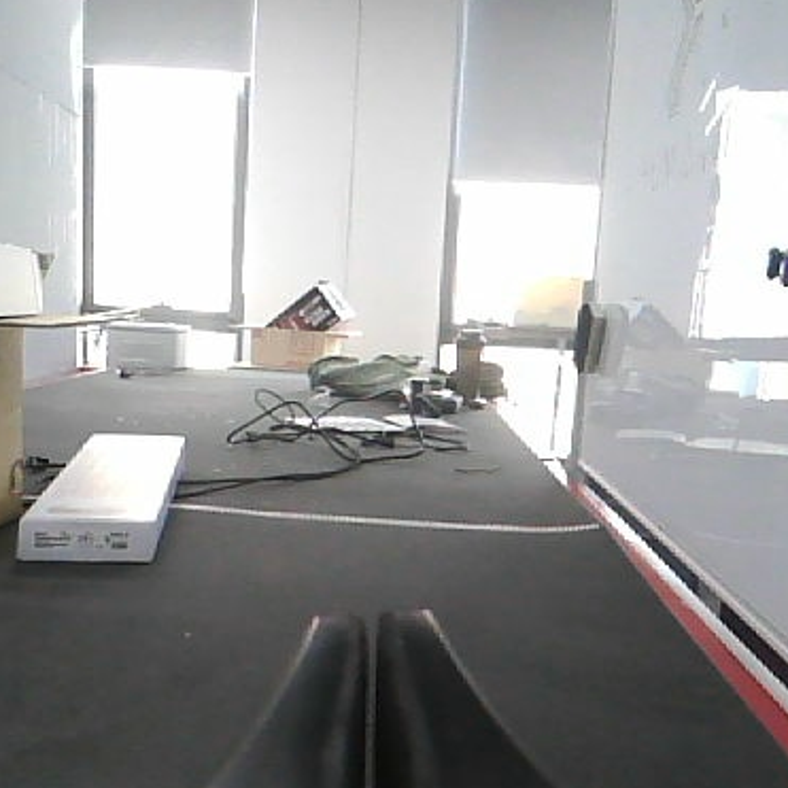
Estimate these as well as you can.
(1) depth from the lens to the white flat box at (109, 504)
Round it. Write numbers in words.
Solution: one hundred sixteen centimetres
